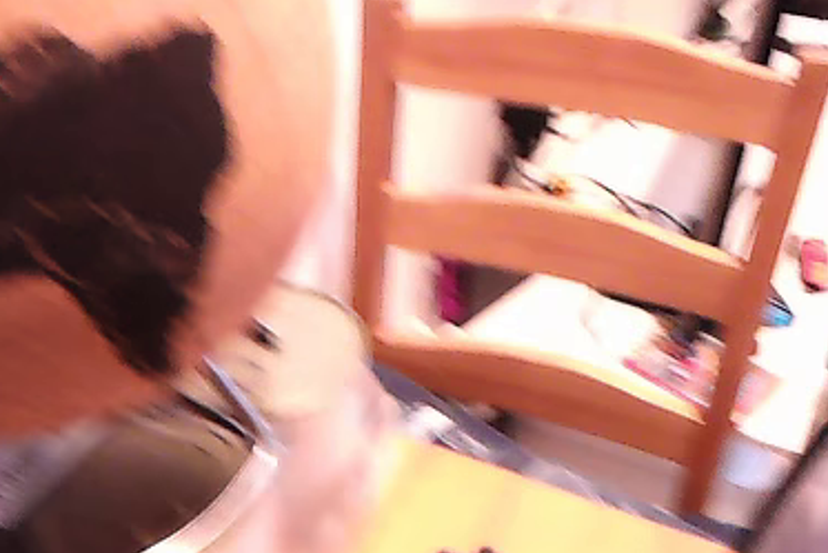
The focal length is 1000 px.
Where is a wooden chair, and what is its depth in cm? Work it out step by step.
Pixel: (580, 240)
Edges: (355, 227), (768, 284)
Span in the image = √((768 - 355)² + (284 - 227)²) = 417 px
Physical span ≈ 30.9 cm
Depth = focal length × physical span / span in the image = 1000 × 30.9 / 417 = 74.1 cm
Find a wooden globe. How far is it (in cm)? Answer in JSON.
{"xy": [16, 107], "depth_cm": 24.0}
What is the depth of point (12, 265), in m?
0.256
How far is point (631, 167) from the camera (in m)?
1.373
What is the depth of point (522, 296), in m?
1.229
